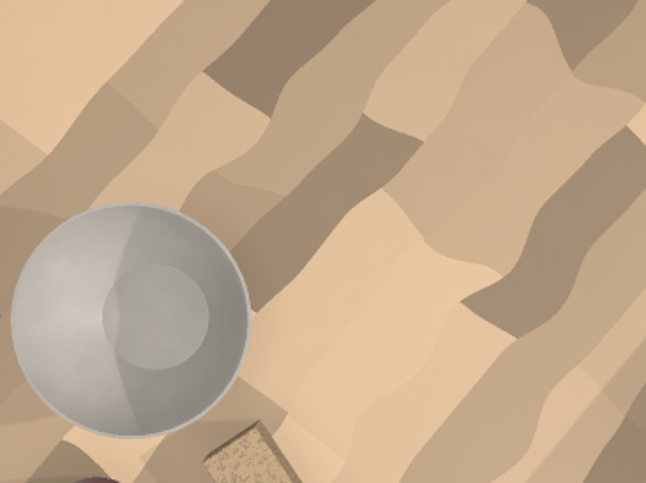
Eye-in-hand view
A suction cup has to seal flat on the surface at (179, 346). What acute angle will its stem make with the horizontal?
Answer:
about 90 deg
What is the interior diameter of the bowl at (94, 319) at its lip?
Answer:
about 13 cm
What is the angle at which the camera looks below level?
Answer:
about 85 deg
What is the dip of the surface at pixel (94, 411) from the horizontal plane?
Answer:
about 64 deg
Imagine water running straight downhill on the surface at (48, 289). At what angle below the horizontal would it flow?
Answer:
about 58 deg
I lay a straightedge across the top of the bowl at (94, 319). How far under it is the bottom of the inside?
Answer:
about 5 cm
